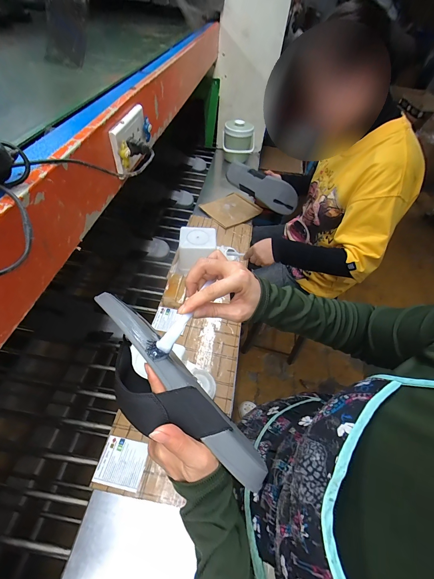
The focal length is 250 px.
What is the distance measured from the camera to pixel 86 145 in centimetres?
30.7

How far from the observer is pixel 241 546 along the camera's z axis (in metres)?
0.239

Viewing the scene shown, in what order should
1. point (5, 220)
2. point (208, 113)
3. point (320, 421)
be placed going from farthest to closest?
1. point (208, 113)
2. point (320, 421)
3. point (5, 220)

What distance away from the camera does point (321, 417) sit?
24.6cm

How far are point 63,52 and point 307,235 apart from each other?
732mm

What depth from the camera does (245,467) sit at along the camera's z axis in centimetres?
23.9

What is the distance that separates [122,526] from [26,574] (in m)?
0.444

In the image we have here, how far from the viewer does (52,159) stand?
10.24 inches

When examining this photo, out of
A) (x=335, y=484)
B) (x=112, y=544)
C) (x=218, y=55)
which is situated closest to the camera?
(x=335, y=484)

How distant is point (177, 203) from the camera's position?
1114mm

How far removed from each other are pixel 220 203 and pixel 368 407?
959 mm

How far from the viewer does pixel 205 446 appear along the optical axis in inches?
9.20

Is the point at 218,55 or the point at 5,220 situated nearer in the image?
the point at 5,220

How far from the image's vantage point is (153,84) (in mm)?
489

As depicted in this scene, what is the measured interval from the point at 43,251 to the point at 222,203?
87.7 cm

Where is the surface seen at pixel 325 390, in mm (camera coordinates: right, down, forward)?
(612, 569, 1428)

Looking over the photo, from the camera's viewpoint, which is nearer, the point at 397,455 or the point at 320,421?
the point at 397,455

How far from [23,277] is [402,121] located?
2.674ft

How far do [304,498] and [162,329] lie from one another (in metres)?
0.527

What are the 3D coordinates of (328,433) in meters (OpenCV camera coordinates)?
(0.099, 0.128, 0.225)

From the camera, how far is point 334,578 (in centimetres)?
15.2

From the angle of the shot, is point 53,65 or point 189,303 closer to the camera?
point 189,303

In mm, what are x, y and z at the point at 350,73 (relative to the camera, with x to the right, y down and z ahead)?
(396, -639, 747)
